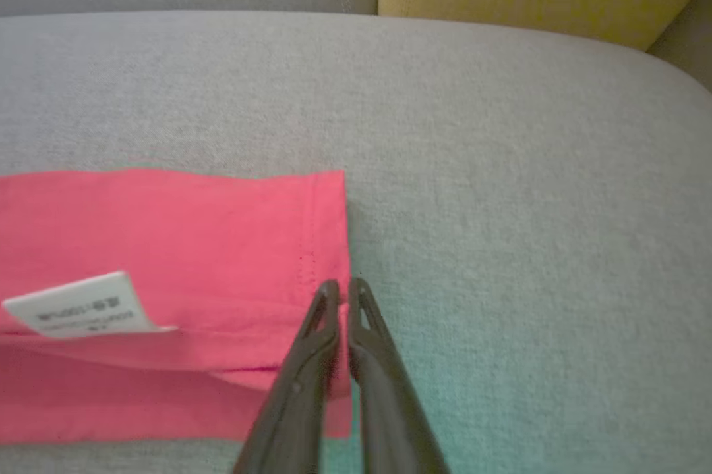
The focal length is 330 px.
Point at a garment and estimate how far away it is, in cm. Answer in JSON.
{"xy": [225, 244], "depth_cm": 14.4}
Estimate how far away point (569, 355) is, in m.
0.14
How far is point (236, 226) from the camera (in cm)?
14.8
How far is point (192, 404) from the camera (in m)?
0.12
